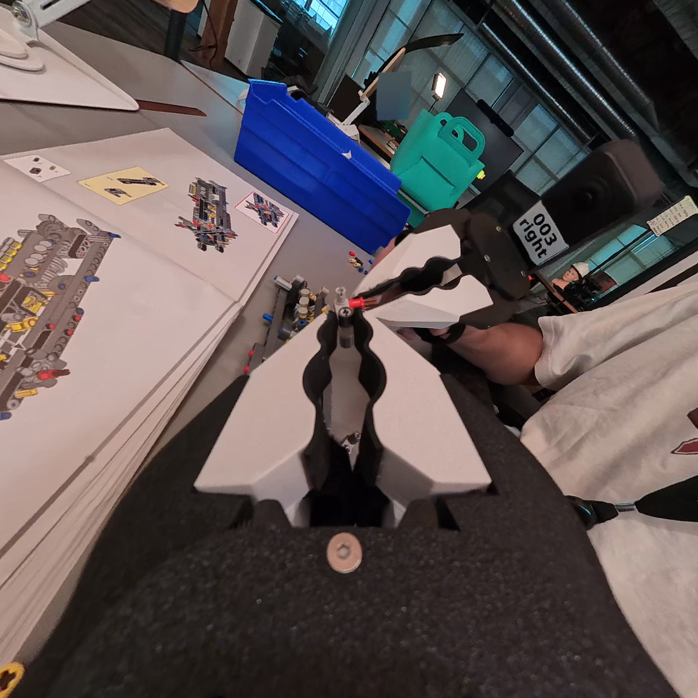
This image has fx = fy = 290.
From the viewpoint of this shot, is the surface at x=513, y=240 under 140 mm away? no
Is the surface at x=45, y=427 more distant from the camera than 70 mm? yes
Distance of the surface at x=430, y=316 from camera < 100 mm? no
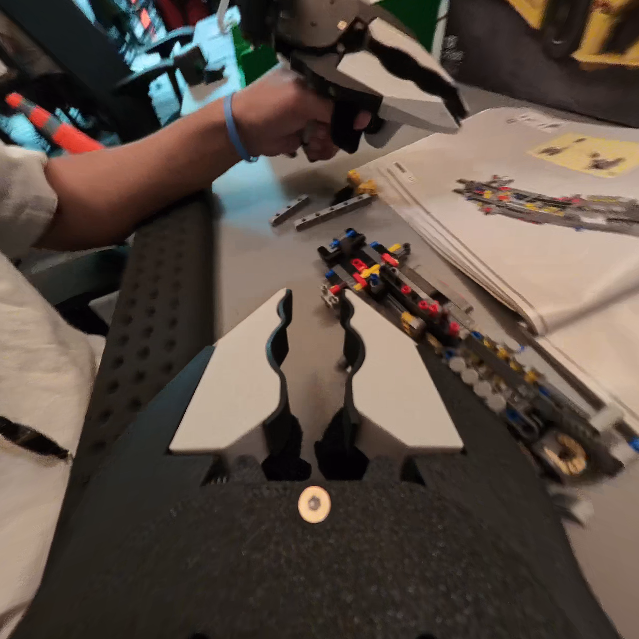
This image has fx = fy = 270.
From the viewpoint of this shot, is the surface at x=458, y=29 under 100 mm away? no
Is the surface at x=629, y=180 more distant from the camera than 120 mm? yes
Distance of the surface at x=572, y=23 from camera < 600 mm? yes
